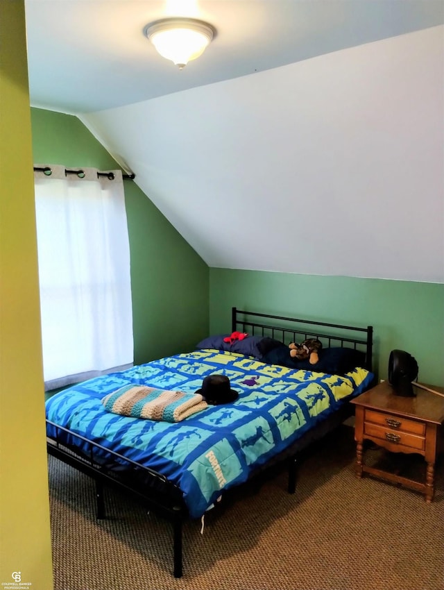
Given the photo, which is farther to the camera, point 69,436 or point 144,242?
point 144,242

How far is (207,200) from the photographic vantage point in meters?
4.10

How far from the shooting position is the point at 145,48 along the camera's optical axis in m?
2.33

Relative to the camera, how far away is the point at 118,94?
316 cm

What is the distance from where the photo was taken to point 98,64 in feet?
8.48

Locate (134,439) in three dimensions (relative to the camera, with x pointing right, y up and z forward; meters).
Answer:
(-0.50, -0.83, 2.71)

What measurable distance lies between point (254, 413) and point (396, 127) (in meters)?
1.87

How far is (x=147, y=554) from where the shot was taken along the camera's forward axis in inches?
102

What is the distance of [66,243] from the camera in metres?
3.92

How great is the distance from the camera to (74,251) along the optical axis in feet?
13.1

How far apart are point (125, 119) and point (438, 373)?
315 centimetres

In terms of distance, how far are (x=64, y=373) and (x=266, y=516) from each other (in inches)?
81.0

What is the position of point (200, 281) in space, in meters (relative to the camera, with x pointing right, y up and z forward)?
(-0.23, 0.15, 5.16)

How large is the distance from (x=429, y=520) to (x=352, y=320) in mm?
1736

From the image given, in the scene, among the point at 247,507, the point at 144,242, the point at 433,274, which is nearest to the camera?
the point at 247,507

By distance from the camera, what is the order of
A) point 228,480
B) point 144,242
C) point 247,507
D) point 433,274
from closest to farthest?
point 228,480, point 247,507, point 433,274, point 144,242

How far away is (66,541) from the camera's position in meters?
2.68

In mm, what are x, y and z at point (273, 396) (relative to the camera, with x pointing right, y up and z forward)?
(361, -710, 3285)

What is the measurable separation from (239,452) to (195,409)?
47 centimetres

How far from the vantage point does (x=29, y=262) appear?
3.55 ft

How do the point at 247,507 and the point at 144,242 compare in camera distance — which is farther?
the point at 144,242

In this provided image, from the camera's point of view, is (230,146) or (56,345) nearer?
(230,146)

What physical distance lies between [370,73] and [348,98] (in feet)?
0.68
